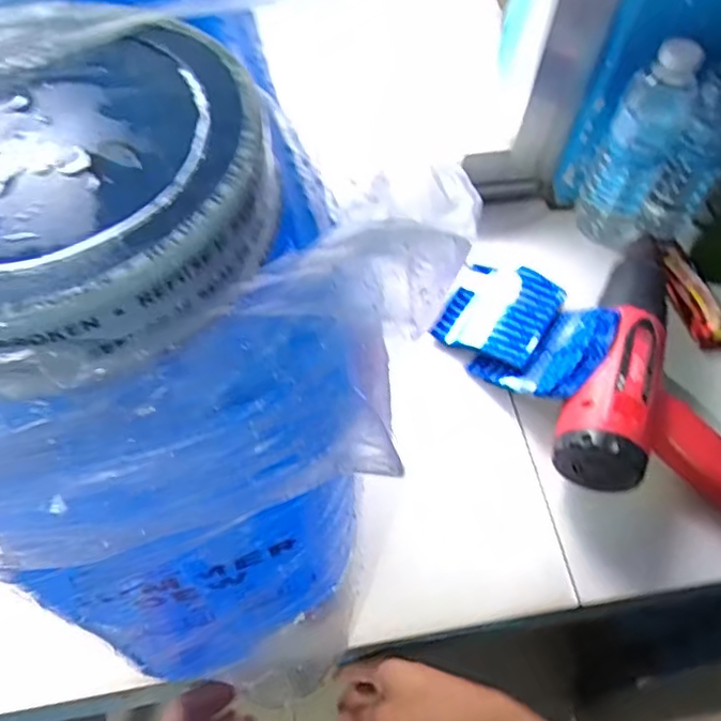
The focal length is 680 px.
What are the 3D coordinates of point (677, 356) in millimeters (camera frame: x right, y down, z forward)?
(299, -4, 643)

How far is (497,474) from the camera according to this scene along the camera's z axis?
582mm

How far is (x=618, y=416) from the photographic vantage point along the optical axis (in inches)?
20.75

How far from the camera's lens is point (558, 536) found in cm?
55.3

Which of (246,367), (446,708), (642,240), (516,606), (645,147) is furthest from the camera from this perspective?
(642,240)

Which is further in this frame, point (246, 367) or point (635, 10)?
point (635, 10)

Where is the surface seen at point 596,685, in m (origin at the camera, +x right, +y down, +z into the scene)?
(0.431, 0.593, 1.246)

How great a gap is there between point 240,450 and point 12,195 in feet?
0.294

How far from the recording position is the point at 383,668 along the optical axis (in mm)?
496

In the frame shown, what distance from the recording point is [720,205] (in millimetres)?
725

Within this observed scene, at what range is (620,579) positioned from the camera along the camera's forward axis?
21.56 inches

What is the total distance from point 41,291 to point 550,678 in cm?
133.4

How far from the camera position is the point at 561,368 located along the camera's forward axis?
572 millimetres

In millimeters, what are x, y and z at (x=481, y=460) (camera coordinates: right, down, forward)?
(105, 86, 590)

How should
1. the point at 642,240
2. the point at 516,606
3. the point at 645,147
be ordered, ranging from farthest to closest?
the point at 642,240, the point at 645,147, the point at 516,606

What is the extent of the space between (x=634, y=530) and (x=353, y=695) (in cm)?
27.0

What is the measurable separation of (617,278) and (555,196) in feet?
0.449

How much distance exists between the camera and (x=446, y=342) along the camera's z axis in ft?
2.077

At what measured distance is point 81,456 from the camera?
16.8 centimetres

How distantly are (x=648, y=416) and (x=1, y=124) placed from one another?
50.6 centimetres

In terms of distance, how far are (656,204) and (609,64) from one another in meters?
0.160

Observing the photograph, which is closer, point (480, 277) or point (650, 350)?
point (650, 350)

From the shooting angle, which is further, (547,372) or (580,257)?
(580,257)
